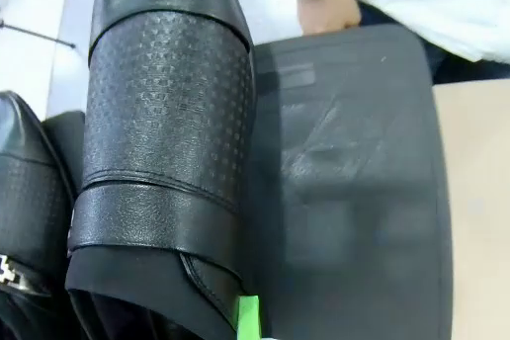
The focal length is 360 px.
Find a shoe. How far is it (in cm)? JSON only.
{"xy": [165, 136], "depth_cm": 11.4}
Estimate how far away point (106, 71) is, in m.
0.12
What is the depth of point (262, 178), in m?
0.22
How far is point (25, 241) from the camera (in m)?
0.22
